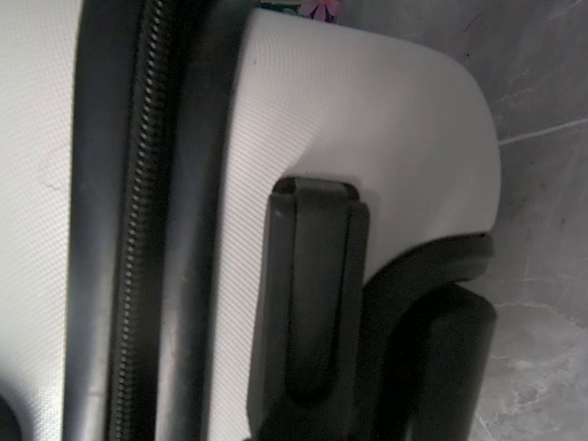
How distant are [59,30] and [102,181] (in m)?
0.036

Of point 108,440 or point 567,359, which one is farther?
point 567,359

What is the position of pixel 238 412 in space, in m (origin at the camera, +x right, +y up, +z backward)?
(-0.015, -0.049, -0.094)

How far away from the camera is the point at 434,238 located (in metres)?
0.102

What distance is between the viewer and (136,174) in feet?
0.277

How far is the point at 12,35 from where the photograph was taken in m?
0.088

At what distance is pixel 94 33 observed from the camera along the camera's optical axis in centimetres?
8.3

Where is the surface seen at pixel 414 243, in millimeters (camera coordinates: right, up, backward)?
(33, -6, -100)

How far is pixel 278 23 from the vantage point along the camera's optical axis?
0.312ft

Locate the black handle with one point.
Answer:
[445,396]

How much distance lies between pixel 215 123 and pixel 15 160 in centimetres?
5.0

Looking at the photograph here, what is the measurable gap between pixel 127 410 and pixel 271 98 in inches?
3.20

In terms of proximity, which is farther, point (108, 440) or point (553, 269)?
point (553, 269)

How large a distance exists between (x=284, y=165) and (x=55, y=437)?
0.094m

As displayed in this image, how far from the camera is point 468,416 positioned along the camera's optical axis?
0.108 metres

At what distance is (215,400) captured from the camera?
94 millimetres

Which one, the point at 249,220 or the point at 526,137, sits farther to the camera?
the point at 526,137

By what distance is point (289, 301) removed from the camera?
7.9 centimetres
